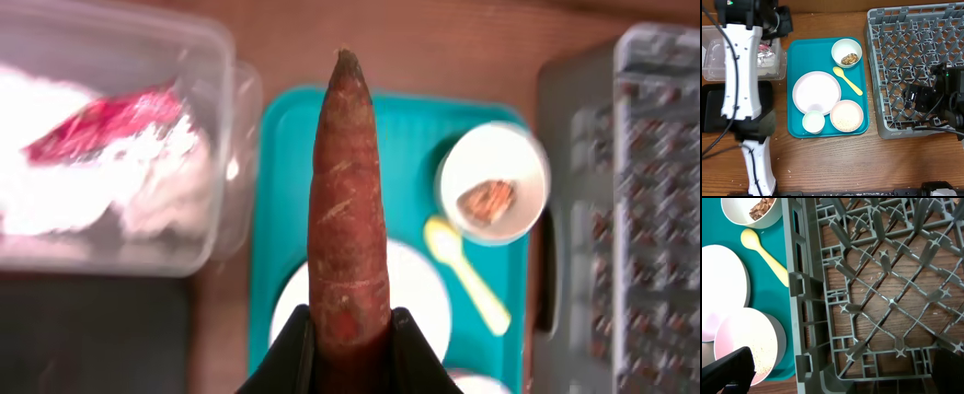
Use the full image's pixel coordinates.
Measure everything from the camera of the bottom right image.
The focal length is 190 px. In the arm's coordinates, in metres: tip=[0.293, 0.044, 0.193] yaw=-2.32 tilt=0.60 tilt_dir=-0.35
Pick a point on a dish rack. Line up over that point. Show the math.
Dish rack: at (891, 289)
Going straight down, the gripper lands at: (875, 327)
Offset right in the picture: about 0.024 m
Offset up in the picture: about 0.055 m
Picture right, in the arm's axes = (cos(yaw), sin(yaw)) = (cos(-2.32), sin(-2.32)) = (-0.681, -0.732)
Picture up, in the arm's axes = (-sin(yaw), cos(yaw)) = (0.732, -0.681)
Move = offset right * picture right + offset up * picture up = 0.024 * (-0.681, -0.732) + 0.055 * (0.732, -0.681) = (0.024, -0.055) m
New position = tip + move = (0.293, 0.044) + (0.024, -0.055) = (0.317, -0.011) m
Length of the move = sqrt(0.024^2 + (-0.055)^2) = 0.060 m
Lined up already (within 0.02 m)? 0.060 >= 0.02, so no
